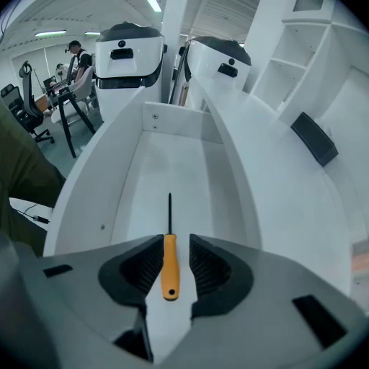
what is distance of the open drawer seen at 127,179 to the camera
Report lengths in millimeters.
I'd say 200 mm.

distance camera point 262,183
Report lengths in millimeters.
91 mm or so.

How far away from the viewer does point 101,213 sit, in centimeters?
The depth is 11.4 cm.

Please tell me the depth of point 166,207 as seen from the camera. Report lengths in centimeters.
Close to 19.2 cm.

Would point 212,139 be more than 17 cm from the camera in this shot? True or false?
True

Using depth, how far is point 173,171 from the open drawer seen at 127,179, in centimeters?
Best guess: 9.8 cm.

